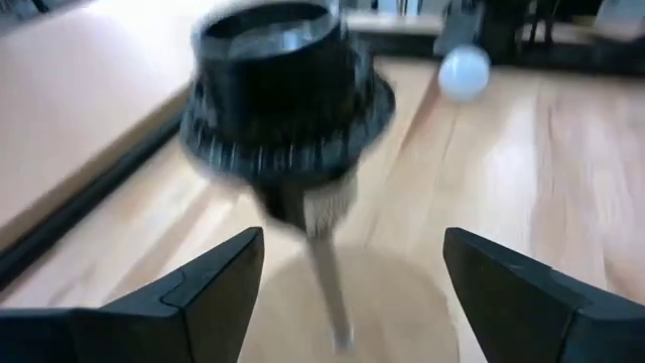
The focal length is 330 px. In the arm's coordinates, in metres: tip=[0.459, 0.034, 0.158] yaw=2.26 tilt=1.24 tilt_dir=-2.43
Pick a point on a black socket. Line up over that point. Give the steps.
Black socket: at (287, 86)
Where the gripper would land: (355, 241)
Offset right in the picture: about -0.016 m
Offset up in the picture: about 0.008 m
Picture right, in the arm's axes = (cos(yaw), sin(yaw)) = (cos(2.26), sin(2.26)) = (-0.636, 0.772)
Picture up, in the arm's axes = (-sin(yaw), cos(yaw)) = (-0.772, -0.636)
Move = offset right * picture right + offset up * picture up = -0.016 * (-0.636, 0.772) + 0.008 * (-0.772, -0.636) = (0.004, -0.017) m
New position = tip + move = (0.459, 0.034) + (0.004, -0.017) = (0.463, 0.017) m
Distance to move = sqrt(0.004^2 + (-0.017)^2) = 0.017 m
Lined up to begin with (within 0.02 m)? 0.017 < 0.02, so yes
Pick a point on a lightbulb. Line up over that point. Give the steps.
Lightbulb: at (464, 70)
Where the gripper would land: (355, 241)
Offset right in the picture: about 0.165 m
Offset up in the picture: about 0.348 m
Picture right, in the arm's axes = (cos(yaw), sin(yaw)) = (cos(2.26), sin(2.26)) = (-0.636, 0.772)
Picture up, in the arm's axes = (-sin(yaw), cos(yaw)) = (-0.772, -0.636)
Move = offset right * picture right + offset up * picture up = 0.165 * (-0.636, 0.772) + 0.348 * (-0.772, -0.636) = (-0.374, -0.094) m
New position = tip + move = (0.459, 0.034) + (-0.374, -0.094) = (0.085, -0.060) m
Distance to move = sqrt((-0.374)^2 + (-0.094)^2) = 0.386 m
Lined up to begin with (within 0.02 m)? 0.386 >= 0.02, so no
